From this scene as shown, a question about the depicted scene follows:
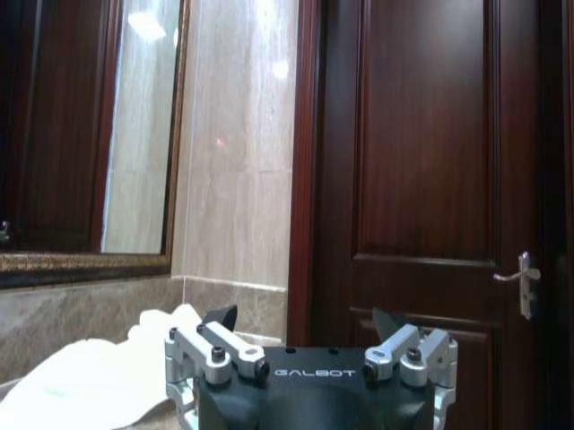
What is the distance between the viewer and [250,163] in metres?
1.014

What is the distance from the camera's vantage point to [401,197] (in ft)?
3.213

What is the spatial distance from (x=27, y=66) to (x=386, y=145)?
5.470 ft

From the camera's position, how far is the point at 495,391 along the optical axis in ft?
2.885

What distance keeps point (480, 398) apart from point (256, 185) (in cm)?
86.2

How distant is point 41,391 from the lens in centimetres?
44.3

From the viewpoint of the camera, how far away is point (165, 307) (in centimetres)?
90.8

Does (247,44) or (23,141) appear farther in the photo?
(23,141)

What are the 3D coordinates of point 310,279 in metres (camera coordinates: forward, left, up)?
(0.929, -0.063, -0.147)

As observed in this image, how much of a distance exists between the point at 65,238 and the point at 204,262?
0.741 meters

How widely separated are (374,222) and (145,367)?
0.744 metres

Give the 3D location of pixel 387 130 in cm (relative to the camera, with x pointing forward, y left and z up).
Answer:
(100.5, -33.3, 22.6)

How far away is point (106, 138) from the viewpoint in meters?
1.121

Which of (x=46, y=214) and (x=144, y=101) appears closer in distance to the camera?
(x=144, y=101)

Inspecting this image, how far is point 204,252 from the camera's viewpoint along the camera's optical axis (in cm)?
101.6

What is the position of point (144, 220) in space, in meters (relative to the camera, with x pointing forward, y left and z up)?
(1.057, 0.528, -0.007)

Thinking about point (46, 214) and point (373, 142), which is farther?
point (46, 214)

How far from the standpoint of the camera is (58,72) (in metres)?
1.360

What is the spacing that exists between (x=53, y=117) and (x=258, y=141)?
1051 millimetres

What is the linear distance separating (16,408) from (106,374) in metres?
0.108

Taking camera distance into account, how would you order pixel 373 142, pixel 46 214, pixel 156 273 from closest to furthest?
pixel 156 273
pixel 373 142
pixel 46 214

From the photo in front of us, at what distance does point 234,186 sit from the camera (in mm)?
1017

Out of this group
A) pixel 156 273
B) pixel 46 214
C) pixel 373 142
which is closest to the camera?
pixel 156 273
